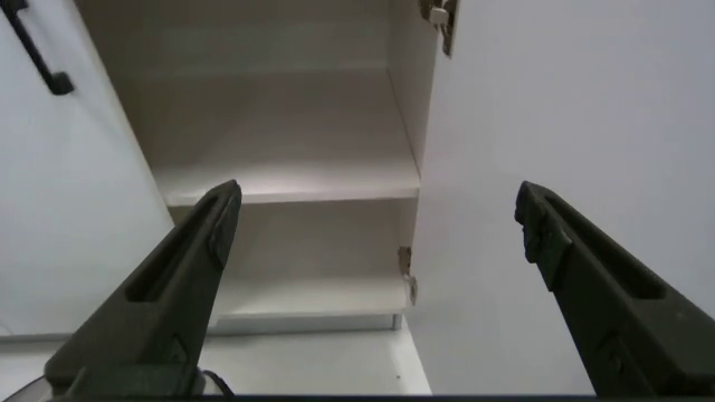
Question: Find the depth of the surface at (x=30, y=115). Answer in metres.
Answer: Around 0.41 m.

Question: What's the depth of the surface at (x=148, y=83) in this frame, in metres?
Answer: Around 0.81 m.

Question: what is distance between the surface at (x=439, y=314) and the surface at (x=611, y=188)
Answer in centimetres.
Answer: Around 35 cm.

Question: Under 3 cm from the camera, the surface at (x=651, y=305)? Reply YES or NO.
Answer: NO.

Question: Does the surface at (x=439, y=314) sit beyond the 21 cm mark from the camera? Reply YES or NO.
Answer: YES.

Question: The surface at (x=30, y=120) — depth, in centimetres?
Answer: Around 41 cm.

